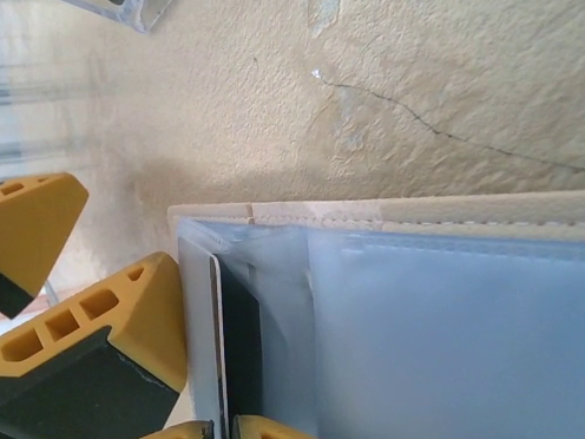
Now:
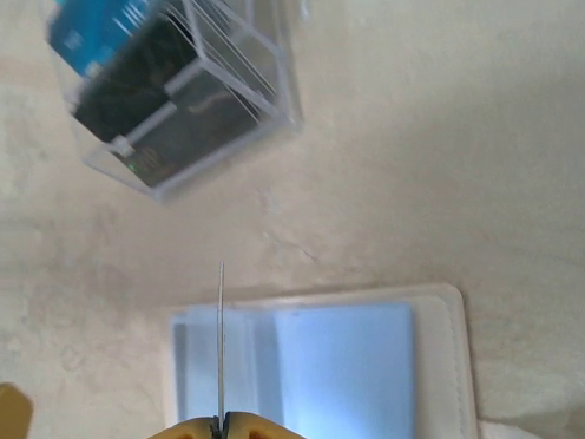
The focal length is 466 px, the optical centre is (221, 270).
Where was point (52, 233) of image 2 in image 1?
[59, 102]
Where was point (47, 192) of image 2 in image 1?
[46, 45]
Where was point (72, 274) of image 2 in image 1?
[82, 158]
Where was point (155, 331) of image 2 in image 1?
[166, 248]
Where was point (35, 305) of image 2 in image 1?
hidden
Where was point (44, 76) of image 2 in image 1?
out of view
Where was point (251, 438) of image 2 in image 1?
on the gripper
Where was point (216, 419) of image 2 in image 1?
on the gripper
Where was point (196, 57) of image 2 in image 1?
out of view
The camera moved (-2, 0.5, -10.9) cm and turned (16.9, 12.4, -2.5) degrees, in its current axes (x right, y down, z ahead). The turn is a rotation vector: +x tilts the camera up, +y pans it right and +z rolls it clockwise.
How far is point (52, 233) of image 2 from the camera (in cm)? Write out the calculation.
Match in image 1: (59, 102)
Lens distortion: small
Corrected for the turn = (59, 102) rotated by (-16.9, -12.4, 2.5) degrees = (-45, 228)
Shift in x = -45 - 52 = -97 px
Pixels from centre = -45 - 221 = -266 px
Depth = (focal length · move right - pixels from centre · move ahead) / shift = (466 · (-2) - (-266) · (-10.9)) / (-97) = (-932 - 2899.4) / (-97) = -3831.4 / (-97) = 39.5 cm
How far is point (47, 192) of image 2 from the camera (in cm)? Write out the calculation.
Match in image 1: (46, 45)
Lens distortion: small
Corrected for the turn = (46, 45) rotated by (-16.9, -12.4, 2.5) degrees = (-49, 174)
Shift in x = -49 - 47 = -96 px
Pixels from centre = -49 - 221 = -270 px
Depth = (focal length · move right - pixels from centre · move ahead) / shift = (466 · (-2) - (-270) · (-10.9)) / (-96) = (-932 - 2943) / (-96) = -3875 / (-96) = 40.4 cm
